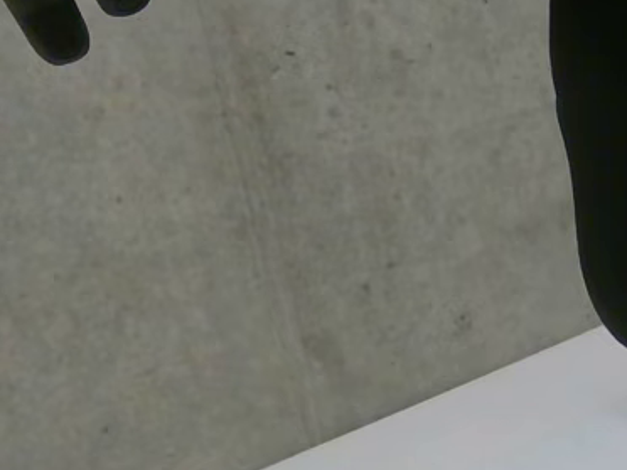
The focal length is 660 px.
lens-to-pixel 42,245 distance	64 cm
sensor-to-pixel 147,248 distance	67 cm
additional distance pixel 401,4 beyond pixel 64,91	12 cm
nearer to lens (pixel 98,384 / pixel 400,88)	Pixel 98,384
